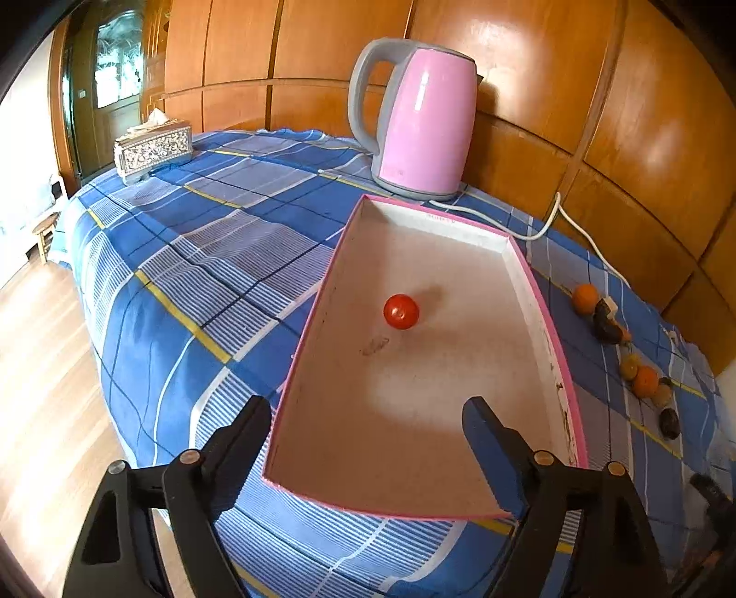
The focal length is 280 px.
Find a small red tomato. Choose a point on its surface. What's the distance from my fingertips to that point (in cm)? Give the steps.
Where the fingertips would meet: at (365, 394), depth: about 13.1 cm
Small red tomato: at (399, 310), depth: about 19.5 cm
Forward = object depth - fingertip depth = 19.5 - 13.1 = 6.4 cm
Right of the fingertips: about 2.4 cm
Down from the fingertips: about -4.2 cm
Straight-line distance = sqrt(forward^2 + right^2 + down^2) = sqrt(6.4^2 + 2.4^2 + (-4.2)^2) = 8.0 cm
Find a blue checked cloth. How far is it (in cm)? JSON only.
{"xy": [198, 267], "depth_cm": 22.2}
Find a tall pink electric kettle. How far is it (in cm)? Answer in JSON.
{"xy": [428, 108], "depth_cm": 29.0}
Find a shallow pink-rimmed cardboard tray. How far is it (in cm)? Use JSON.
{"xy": [369, 437], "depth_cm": 15.2}
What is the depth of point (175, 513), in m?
0.044
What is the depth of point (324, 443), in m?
0.146
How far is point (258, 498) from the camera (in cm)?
14.7
